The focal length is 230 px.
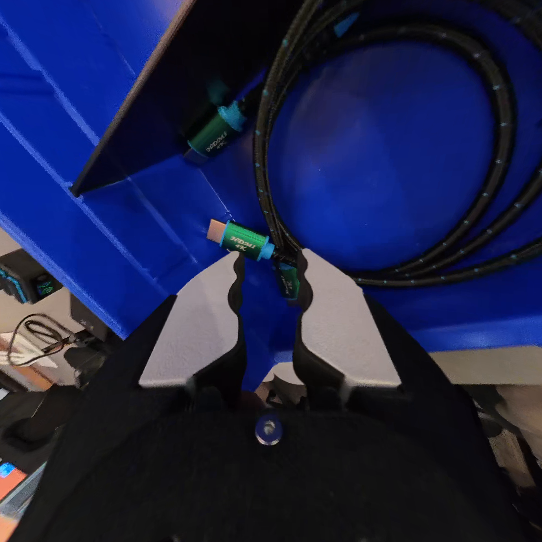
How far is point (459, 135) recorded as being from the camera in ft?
0.328

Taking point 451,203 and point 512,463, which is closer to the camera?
point 451,203

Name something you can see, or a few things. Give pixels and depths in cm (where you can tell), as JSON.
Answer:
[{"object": "blue bin", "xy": [435, 310], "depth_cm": 11.2}, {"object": "cable", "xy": [32, 337]}, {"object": "green HDMI plug", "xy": [242, 242], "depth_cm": 13.6}]

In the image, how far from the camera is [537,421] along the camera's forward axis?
19.8 centimetres

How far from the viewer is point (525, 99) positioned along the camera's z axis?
8.8 cm

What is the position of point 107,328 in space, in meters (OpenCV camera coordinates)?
(-0.248, 0.088, 0.346)

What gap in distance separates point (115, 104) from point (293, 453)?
6.73 inches

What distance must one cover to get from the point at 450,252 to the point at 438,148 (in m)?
0.053

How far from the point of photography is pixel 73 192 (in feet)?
0.317

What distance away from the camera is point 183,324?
0.259 ft

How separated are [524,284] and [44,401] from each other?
2.330m

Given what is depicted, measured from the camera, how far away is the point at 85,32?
4.66 inches

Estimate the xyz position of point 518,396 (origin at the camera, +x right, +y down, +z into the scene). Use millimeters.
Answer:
(223, 113, 204)

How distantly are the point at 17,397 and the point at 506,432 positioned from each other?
289.5 centimetres

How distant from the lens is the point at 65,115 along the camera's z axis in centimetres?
10.3

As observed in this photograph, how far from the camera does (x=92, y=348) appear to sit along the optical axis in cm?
45.3

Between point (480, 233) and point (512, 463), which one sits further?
point (512, 463)
